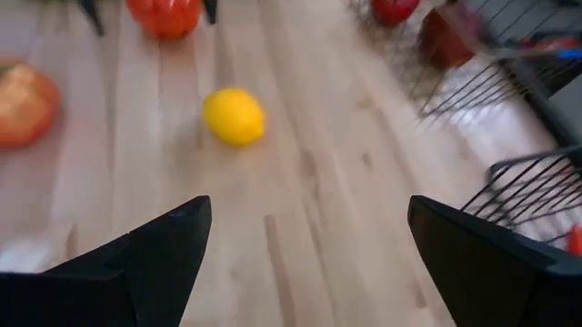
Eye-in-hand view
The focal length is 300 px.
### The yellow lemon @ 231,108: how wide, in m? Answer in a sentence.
The width across the yellow lemon @ 231,108 works out to 0.059 m.

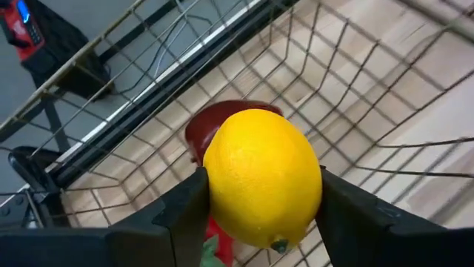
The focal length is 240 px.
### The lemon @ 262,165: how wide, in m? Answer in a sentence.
The width across the lemon @ 262,165 works out to 0.049 m.

